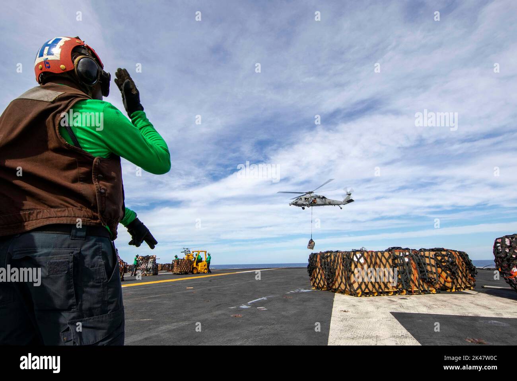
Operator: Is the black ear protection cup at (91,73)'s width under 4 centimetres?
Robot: No.
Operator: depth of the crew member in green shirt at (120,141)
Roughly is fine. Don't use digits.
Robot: One hundred eight centimetres.
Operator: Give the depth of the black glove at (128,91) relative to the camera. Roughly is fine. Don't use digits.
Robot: One hundred twenty-five centimetres.
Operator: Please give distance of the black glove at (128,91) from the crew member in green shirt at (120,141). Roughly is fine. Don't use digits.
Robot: Twenty-seven centimetres.
